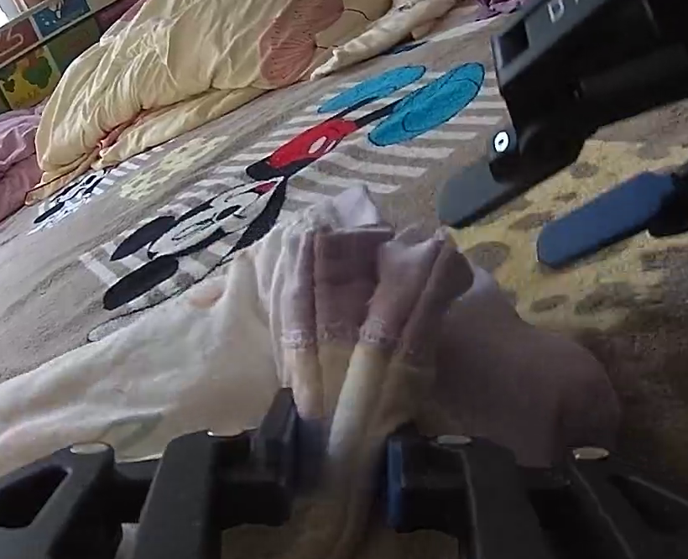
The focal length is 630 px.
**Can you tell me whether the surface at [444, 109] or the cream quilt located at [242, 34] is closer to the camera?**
the surface at [444, 109]

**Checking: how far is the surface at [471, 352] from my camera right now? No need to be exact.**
~148 mm

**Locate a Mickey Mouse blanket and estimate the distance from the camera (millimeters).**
[208, 219], 502 mm

